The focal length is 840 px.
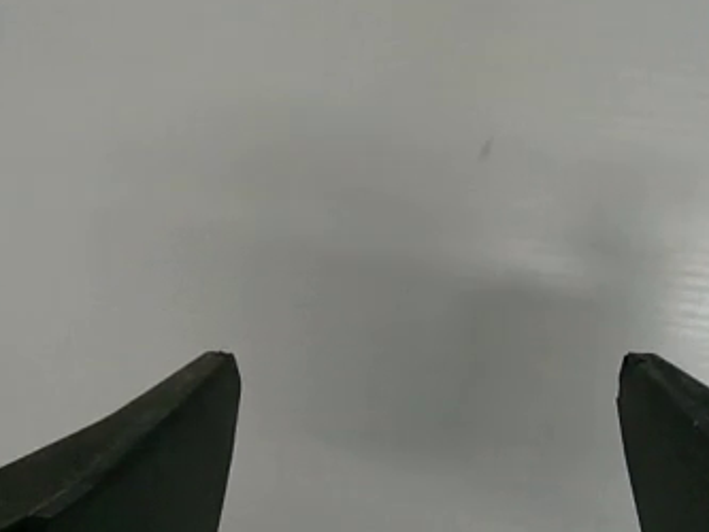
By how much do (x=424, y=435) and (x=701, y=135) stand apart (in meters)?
0.159

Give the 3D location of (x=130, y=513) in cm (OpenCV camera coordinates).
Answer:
(-2.6, 2.9, 10.1)

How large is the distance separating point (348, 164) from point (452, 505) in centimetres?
14.3

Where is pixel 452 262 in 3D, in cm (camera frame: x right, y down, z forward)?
(3.9, -0.1, 33.1)

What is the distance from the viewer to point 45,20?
0.383 m

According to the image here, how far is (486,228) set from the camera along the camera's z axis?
32.7cm

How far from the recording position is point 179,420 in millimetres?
119

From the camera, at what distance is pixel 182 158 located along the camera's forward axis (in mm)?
364

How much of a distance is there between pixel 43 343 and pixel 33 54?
128 millimetres

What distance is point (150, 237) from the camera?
1.209ft

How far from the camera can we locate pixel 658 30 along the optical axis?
0.308 meters

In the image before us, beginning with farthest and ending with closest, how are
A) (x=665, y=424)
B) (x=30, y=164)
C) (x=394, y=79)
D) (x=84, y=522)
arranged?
(x=30, y=164), (x=394, y=79), (x=665, y=424), (x=84, y=522)

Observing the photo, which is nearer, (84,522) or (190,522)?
(84,522)

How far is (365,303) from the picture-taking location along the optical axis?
0.342 meters

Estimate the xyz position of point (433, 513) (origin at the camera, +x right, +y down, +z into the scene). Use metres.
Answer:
(0.032, 0.099, 0.334)

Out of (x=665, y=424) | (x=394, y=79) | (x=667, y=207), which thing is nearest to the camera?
(x=665, y=424)

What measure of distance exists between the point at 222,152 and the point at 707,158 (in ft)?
0.643

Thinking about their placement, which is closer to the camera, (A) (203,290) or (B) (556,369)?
(B) (556,369)

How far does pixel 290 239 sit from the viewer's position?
35.0 centimetres

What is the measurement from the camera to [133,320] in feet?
1.218

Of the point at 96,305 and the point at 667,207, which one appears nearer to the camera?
the point at 667,207

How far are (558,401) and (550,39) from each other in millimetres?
141

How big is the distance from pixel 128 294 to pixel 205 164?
0.215ft
